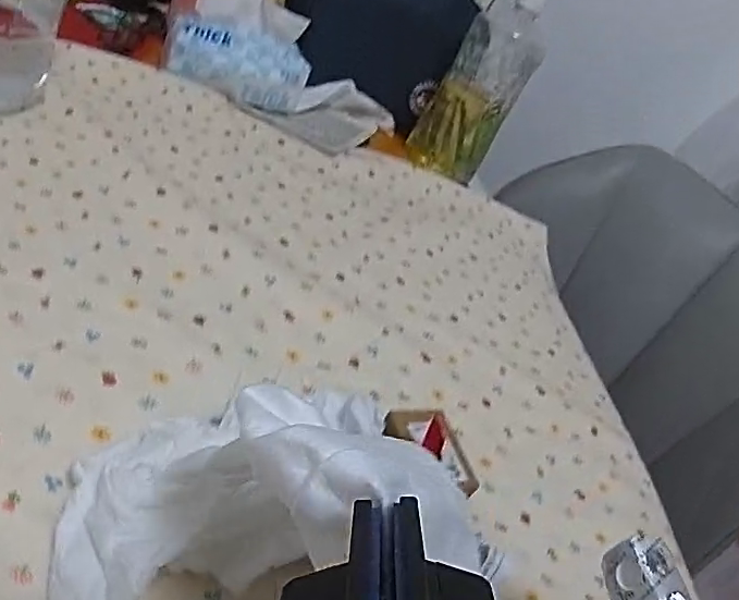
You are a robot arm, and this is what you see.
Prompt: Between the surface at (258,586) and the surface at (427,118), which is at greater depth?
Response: The surface at (427,118).

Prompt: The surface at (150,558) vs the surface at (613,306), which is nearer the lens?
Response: The surface at (150,558).

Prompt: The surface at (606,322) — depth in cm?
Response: Roughly 75.7 cm.

